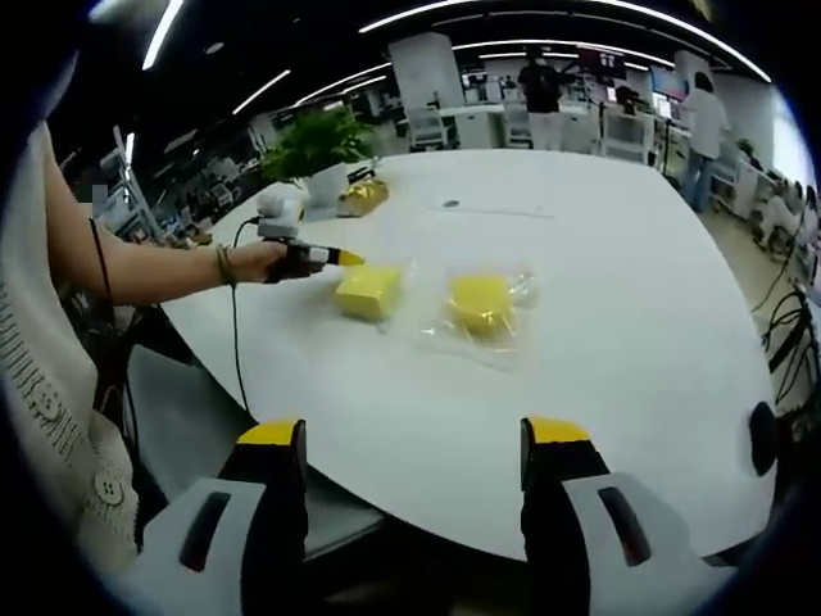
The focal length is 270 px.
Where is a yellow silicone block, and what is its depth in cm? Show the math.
Location: (368, 288)
Edges: (336, 290), (398, 294)
Size in the image = √((398 − 336)² + (294 − 290)²) = 62 px
Actual size ≈ 9.4 cm
Depth = focal length × actual size ÷ size in the image = 270 × 9.4 ÷ 62 = 40.9 cm
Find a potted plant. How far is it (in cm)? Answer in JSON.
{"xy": [312, 153], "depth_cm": 67.9}
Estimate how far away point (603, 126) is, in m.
1.601
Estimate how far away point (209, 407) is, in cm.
31.2
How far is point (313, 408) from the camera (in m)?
0.306
